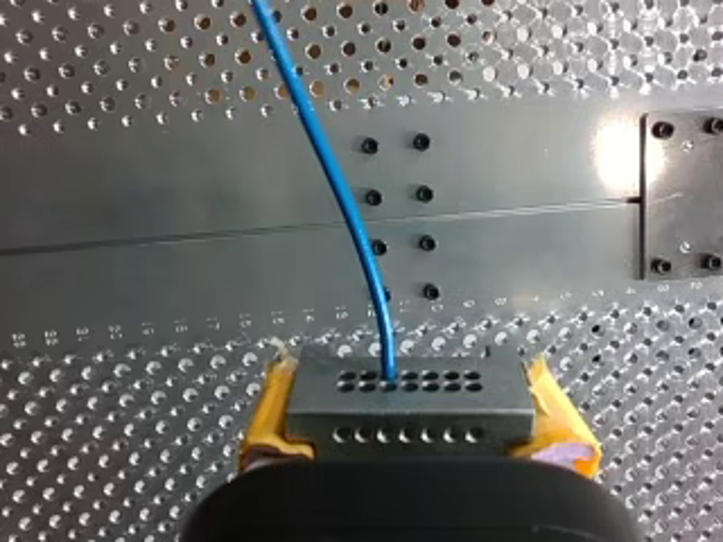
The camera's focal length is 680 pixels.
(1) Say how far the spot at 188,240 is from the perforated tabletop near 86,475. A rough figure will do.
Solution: It comes to 17 cm.
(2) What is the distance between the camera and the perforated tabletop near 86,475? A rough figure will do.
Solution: 45 cm from the camera.
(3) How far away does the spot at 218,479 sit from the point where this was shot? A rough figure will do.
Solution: Estimated at 45 cm.
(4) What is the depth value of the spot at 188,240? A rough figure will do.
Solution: 42 cm, roughly.
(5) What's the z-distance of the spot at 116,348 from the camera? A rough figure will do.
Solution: It's 43 cm away.
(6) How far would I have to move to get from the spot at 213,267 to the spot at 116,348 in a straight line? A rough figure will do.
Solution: 8 cm
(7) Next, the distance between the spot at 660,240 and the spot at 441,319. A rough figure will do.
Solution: It comes to 14 cm.
